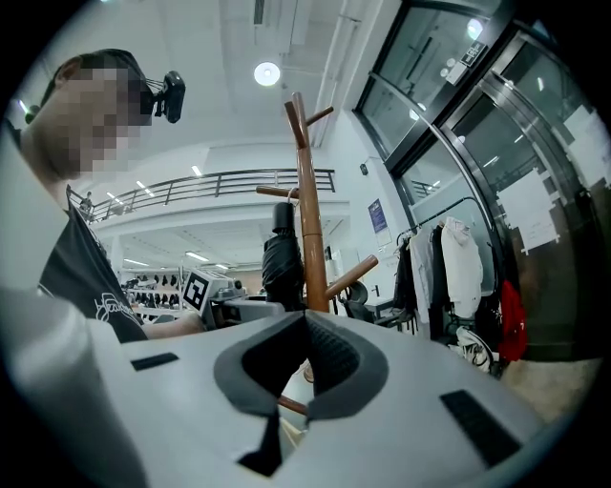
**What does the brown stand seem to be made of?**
Brown wood

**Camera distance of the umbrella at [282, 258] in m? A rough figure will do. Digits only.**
0.2

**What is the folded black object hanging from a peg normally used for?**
It is an umbrella, used to keep off the rain.

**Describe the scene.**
A person with a device on their head stands at the left of a large, bright indoor space, next to a brown stand with pegs. Clothes hang on a rack at the right near tall glass doors, and a railed upper level runs across the background. Part of a grey gripper fills the bottom of the view.

